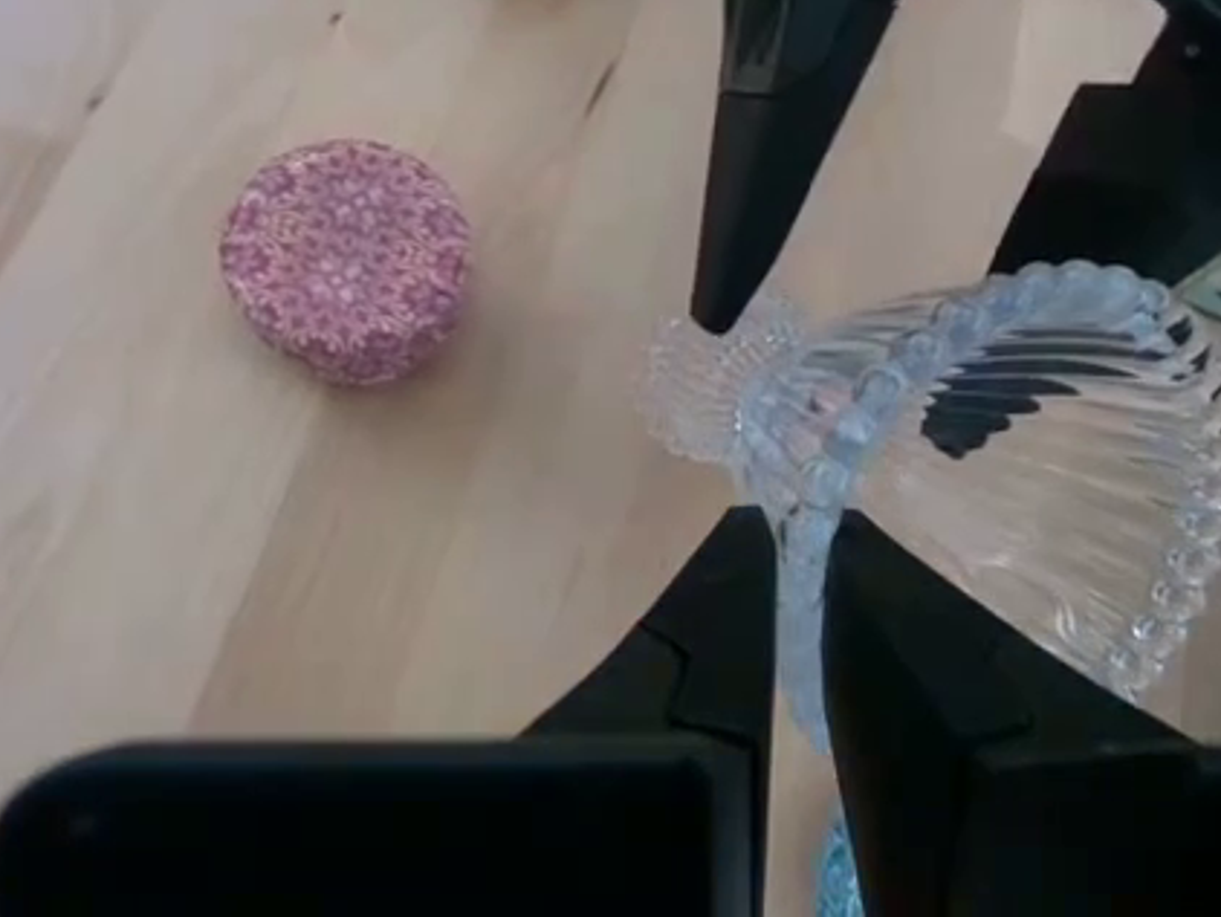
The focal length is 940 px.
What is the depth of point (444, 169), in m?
0.297
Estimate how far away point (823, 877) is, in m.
0.259
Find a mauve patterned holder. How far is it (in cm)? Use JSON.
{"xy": [348, 261], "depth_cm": 24.2}
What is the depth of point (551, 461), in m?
0.278
